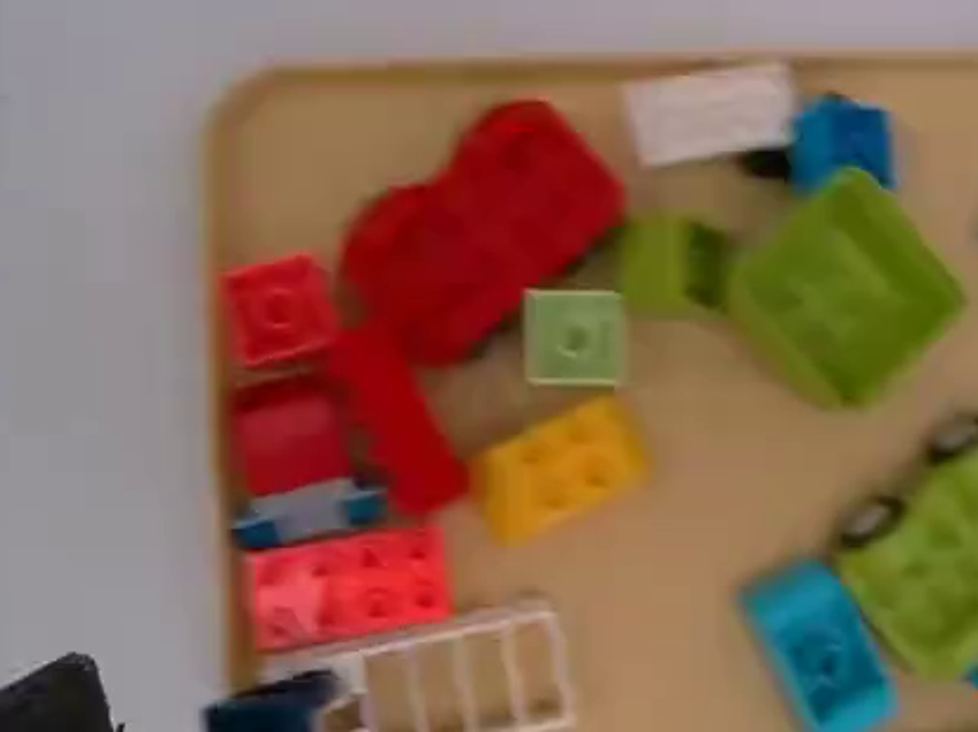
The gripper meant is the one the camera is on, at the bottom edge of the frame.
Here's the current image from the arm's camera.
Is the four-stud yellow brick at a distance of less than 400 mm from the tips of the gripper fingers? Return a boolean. true
